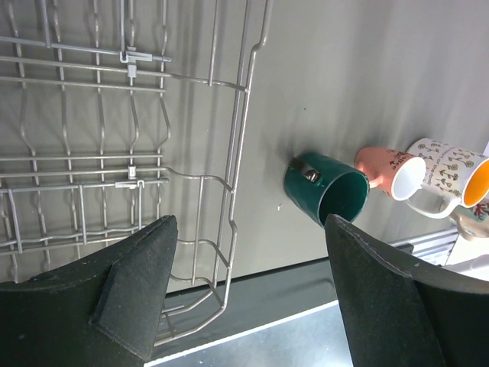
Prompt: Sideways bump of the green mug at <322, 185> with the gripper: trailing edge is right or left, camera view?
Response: left

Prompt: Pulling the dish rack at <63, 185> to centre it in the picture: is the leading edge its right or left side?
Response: right

